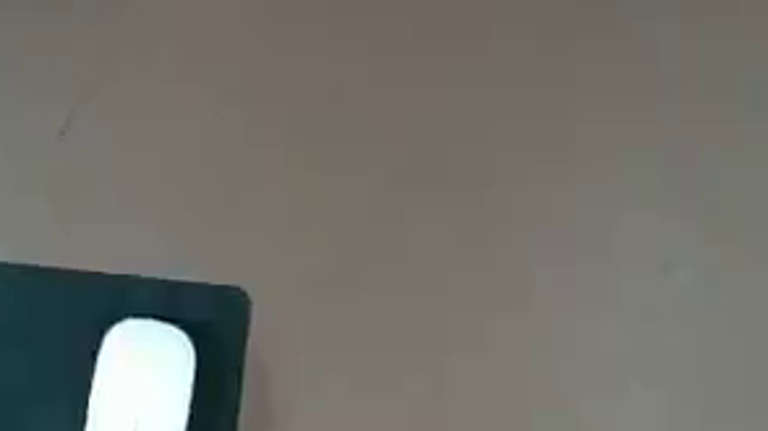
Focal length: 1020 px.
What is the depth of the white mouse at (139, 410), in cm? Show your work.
Physical size: about 5.6 cm
Edge pixels: (91, 402), (186, 418)
Size in the image = sqrt((186 - 91)^2 + (418 - 402)^2) = 96 px
Depth = focal length * physical size / size in the image = 1020 * 5.6 / 96 = 59.5 cm
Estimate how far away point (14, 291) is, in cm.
60.0
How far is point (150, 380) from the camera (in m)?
0.578
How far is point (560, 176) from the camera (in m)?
0.590
